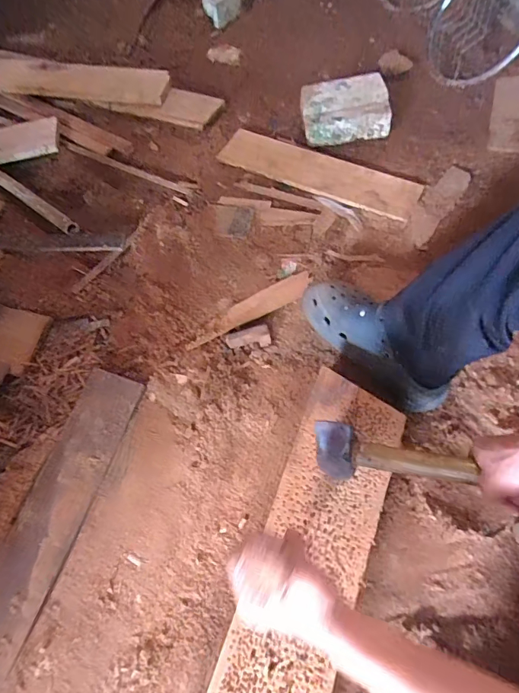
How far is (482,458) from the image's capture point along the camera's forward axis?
17.37 inches

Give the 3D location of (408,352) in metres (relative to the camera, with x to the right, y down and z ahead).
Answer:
(0.205, 0.008, 0.599)

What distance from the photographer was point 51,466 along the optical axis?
0.609 m

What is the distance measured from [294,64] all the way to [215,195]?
0.694 metres

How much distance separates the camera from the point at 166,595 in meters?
0.565

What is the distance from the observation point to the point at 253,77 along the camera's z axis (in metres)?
1.046

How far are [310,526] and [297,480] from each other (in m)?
0.056

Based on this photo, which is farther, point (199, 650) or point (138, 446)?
point (138, 446)

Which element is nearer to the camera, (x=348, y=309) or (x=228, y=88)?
(x=348, y=309)

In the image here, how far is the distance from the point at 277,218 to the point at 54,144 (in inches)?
20.76

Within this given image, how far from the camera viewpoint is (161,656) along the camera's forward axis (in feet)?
1.756

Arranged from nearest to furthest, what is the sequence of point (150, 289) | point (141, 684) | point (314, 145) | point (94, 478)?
point (141, 684), point (94, 478), point (150, 289), point (314, 145)

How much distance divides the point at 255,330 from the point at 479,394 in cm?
36.5

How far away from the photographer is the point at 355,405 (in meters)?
0.577

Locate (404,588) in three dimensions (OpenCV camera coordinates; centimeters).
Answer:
(18.4, 30.6, 55.2)

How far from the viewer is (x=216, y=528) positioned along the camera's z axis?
0.595 m

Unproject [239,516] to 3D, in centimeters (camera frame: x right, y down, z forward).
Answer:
(-2.8, 23.5, 60.0)

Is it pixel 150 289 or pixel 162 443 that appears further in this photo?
pixel 150 289

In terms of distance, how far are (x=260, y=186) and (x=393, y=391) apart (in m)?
0.487

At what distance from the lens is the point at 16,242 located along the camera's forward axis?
83.5 cm

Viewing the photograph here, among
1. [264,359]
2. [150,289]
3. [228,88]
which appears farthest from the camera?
[228,88]

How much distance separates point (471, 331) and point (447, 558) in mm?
292

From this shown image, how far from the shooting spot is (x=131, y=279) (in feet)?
2.643
